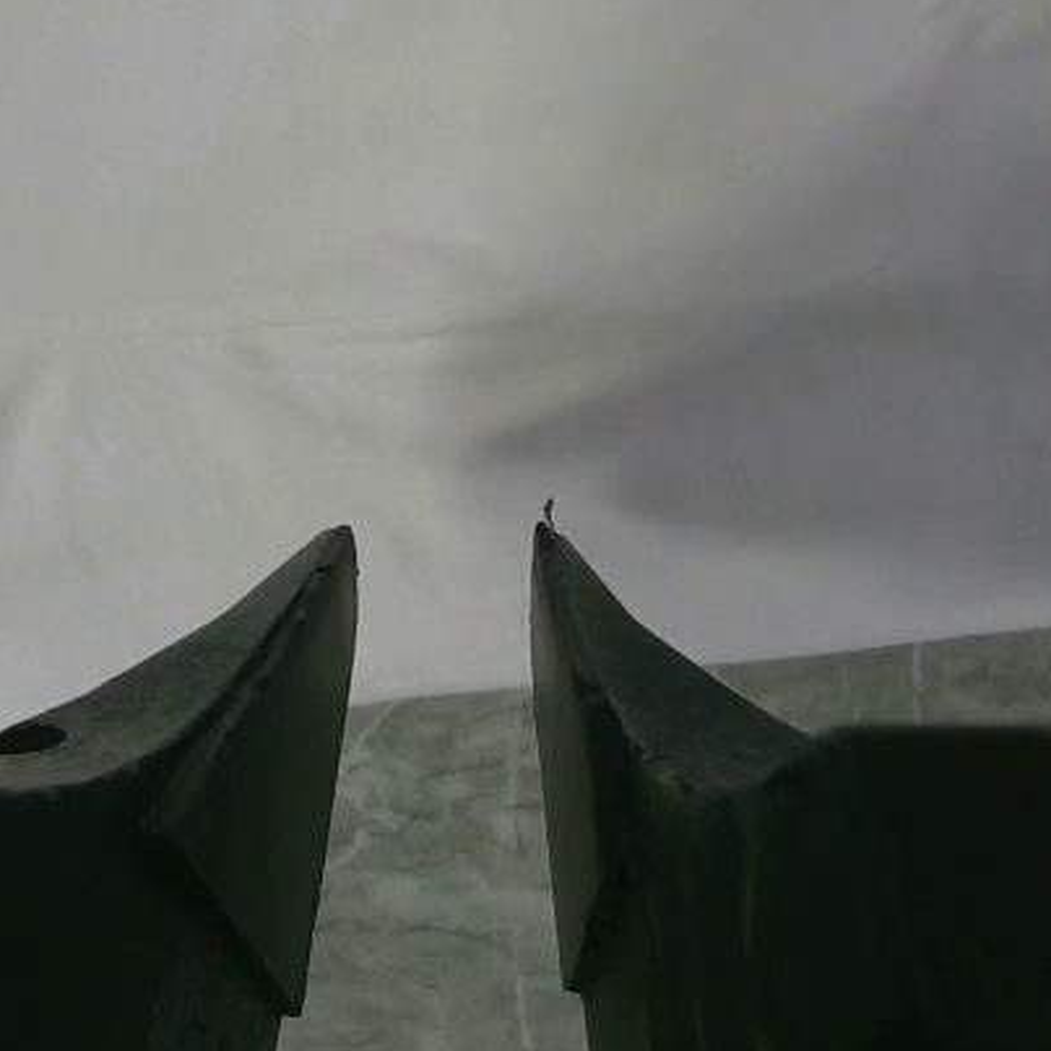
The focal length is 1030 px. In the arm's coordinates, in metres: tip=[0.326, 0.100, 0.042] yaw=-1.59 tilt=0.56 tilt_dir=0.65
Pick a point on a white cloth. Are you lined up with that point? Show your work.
White cloth: pixel (146, 196)
Spot straight below the gripper: (512, 465)
Offset right in the picture ≈ -0.065 m
Offset up in the picture ≈ 0.043 m
Picture right, in the arm's axes = (cos(yaw), sin(yaw)) = (cos(-1.59), sin(-1.59)) = (-0.019, -1.000)
Picture up, in the arm's axes = (-sin(yaw), cos(yaw)) = (1.000, -0.019)
Move = offset right × picture right + offset up × picture up = -0.065 × (-0.019, -1.000) + 0.043 × (1.000, -0.019) = (0.044, 0.064) m
New position = tip + move = (0.326, 0.100) + (0.044, 0.064) = (0.370, 0.164) m
Distance to move = √(0.044² + 0.064²) = 0.078 m
Lined up (within 0.02 m)? 0.078 ≥ 0.02, so no
